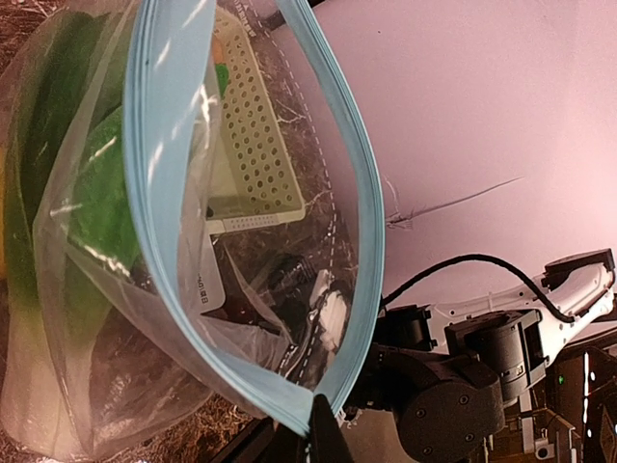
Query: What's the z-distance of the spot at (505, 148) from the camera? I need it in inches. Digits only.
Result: 23.0
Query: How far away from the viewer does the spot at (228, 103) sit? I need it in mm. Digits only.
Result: 403
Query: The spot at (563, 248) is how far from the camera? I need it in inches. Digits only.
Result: 21.6
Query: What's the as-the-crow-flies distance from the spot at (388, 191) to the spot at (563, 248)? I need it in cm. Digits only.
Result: 41.9
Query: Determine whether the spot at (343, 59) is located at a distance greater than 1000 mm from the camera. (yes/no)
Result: No.
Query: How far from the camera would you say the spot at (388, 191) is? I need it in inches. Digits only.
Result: 28.2
